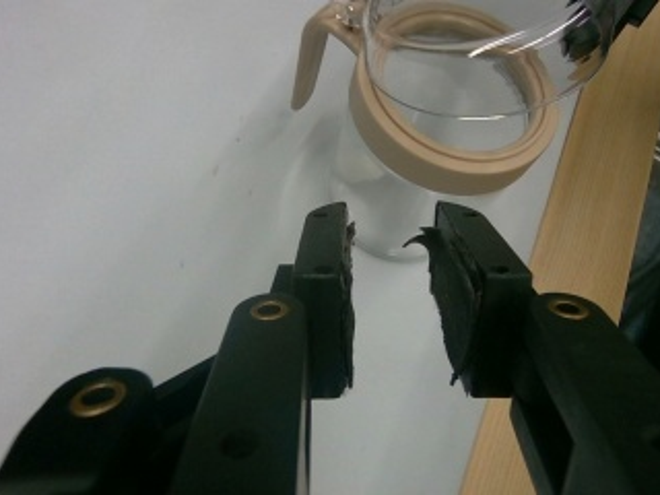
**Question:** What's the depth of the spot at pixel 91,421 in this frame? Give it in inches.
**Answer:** It's about 2.2 in away.

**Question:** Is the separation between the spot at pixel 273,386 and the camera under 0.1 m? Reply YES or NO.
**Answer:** YES

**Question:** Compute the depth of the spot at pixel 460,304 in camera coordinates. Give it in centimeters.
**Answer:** Looks like 8.8 cm.

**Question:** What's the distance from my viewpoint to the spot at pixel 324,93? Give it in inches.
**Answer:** 10.6 in from the camera.

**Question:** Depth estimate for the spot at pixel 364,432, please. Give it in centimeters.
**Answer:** 20.0 cm from the camera.

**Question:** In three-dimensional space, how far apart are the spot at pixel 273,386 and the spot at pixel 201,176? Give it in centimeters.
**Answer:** It's about 19.5 cm.

